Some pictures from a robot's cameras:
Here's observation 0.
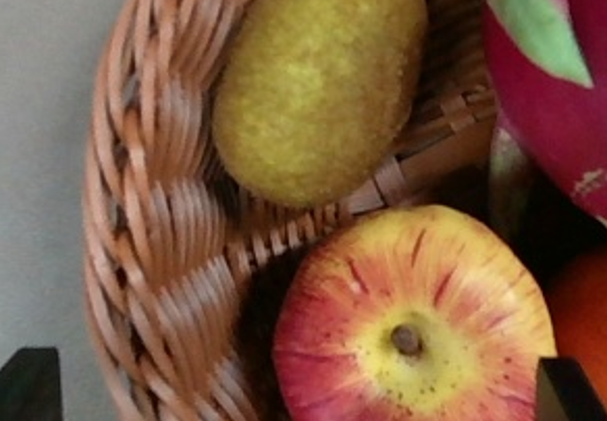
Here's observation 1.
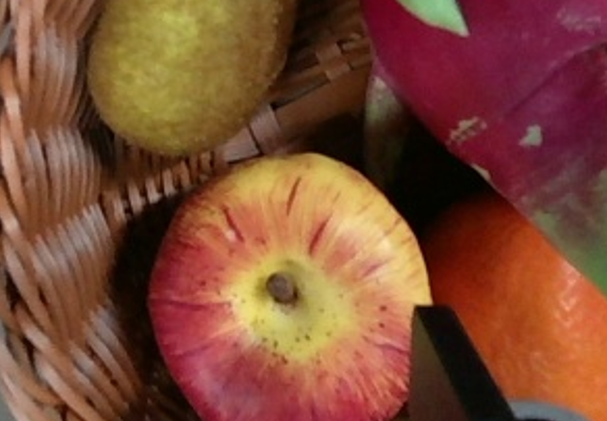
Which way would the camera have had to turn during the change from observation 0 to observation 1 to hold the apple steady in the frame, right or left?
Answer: left
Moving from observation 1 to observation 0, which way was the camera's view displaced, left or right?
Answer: left
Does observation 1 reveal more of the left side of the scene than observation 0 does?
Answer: no
